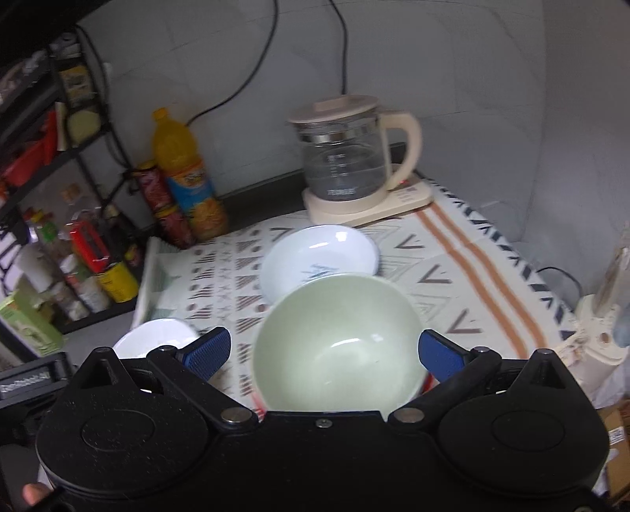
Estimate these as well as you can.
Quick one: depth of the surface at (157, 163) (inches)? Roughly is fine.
17 in
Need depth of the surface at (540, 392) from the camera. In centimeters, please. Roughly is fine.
5 cm
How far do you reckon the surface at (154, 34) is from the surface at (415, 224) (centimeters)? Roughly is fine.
58 cm
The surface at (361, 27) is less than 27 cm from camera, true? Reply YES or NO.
NO
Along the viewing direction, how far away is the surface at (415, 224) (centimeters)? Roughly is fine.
46 cm
